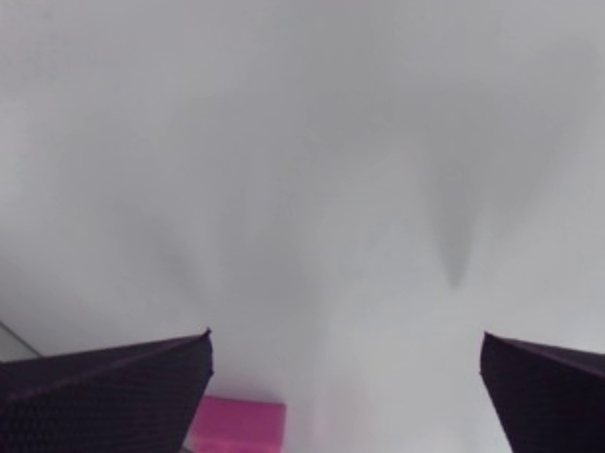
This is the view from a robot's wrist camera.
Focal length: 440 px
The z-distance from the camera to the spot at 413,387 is 5in.
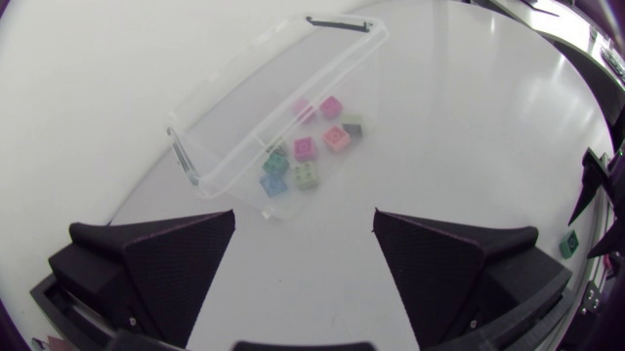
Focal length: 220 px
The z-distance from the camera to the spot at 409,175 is 12in.
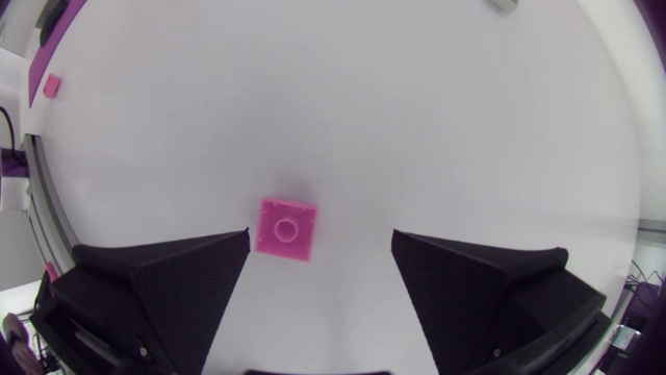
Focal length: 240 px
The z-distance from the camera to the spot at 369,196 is 6in.
